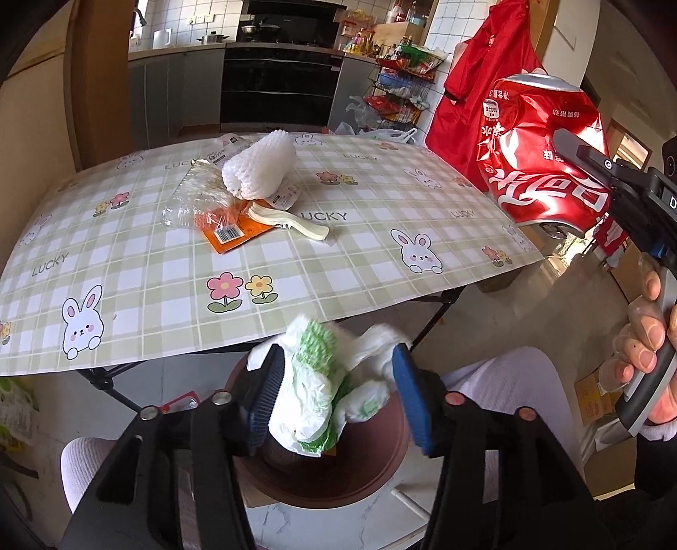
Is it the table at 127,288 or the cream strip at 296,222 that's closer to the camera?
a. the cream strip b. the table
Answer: b. the table
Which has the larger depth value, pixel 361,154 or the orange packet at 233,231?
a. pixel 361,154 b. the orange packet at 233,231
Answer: a. pixel 361,154
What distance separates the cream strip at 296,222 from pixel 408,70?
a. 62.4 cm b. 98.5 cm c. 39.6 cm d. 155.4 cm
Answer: d. 155.4 cm
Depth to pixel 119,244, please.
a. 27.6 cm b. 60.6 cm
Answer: a. 27.6 cm
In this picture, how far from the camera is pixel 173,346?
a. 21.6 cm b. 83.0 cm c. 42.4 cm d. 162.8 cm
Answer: a. 21.6 cm
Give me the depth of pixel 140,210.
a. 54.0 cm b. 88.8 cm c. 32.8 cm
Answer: c. 32.8 cm
